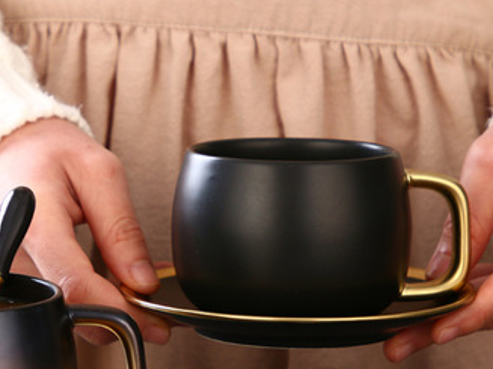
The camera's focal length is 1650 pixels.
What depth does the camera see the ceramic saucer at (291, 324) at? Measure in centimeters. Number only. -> 73.2
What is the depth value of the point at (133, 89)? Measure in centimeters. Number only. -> 98.0
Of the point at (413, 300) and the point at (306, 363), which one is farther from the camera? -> point at (306, 363)
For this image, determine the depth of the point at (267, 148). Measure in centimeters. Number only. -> 81.2
